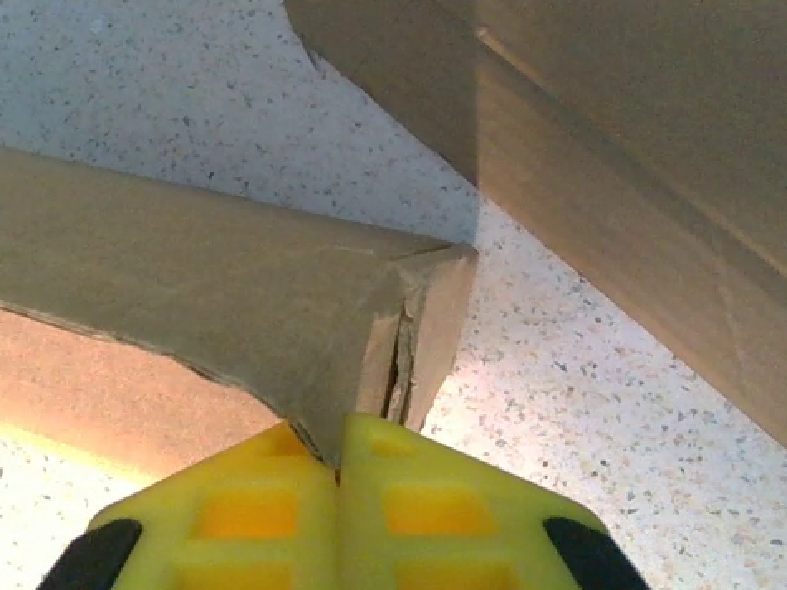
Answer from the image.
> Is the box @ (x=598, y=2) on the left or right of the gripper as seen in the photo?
right
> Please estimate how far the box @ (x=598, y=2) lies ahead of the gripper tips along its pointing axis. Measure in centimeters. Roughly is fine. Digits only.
20
